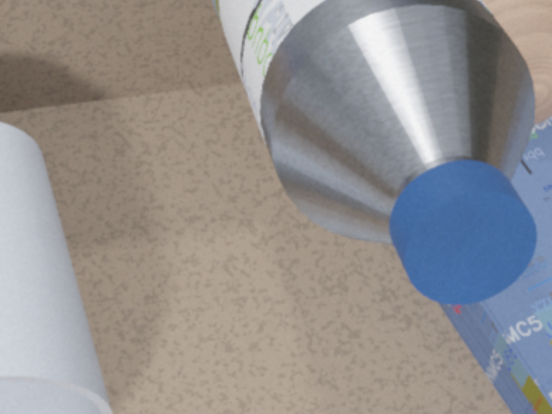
The spot at (23, 303) sits 39.0 cm from the camera.
The bottle @ (373, 70) lies at roughly 31.8 cm from the camera.
In camera coordinates, the spot at (87, 51) has a depth of 48.9 cm.
Taking depth into account, the bottle @ (373, 70) and the spot at (362, 246) are 17.3 cm apart.
The camera's distance to the spot at (195, 144) comes out to 50.5 cm.
As for the spot at (420, 113) and the spot at (362, 246), the farther away is the spot at (362, 246).
As the crow flies, the spot at (195, 144) to the spot at (420, 113) is 20.3 cm.
The spot at (197, 396) and the spot at (87, 51) are 13.0 cm apart.
